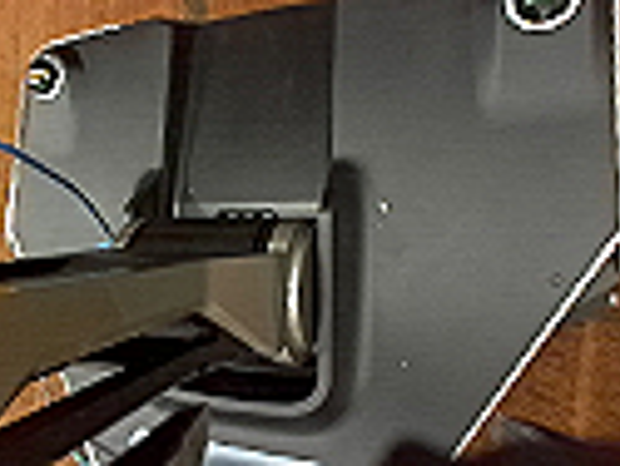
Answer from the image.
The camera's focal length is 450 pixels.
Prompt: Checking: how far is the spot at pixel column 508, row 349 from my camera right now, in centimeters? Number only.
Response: 36.5

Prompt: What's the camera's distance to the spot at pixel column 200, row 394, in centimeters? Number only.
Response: 40.3

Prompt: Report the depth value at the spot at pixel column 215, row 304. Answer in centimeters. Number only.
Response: 27.0

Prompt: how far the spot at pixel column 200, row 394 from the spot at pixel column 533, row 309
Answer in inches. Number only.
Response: 11.4

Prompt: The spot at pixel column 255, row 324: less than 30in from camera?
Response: Yes.

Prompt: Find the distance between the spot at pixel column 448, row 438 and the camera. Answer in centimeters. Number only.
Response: 36.5

